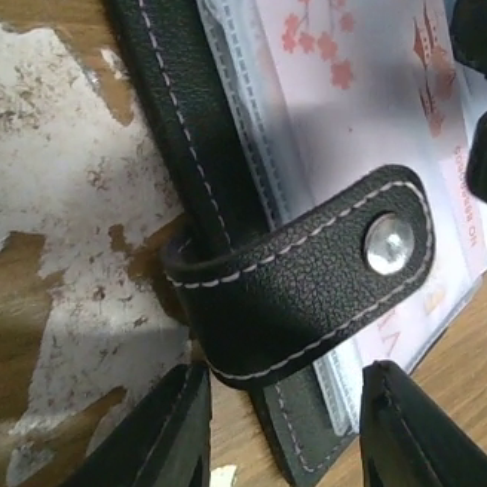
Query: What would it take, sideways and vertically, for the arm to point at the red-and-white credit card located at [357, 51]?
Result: 0.5 in to the right; 1.9 in up
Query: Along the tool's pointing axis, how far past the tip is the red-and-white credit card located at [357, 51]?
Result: 1.5 in
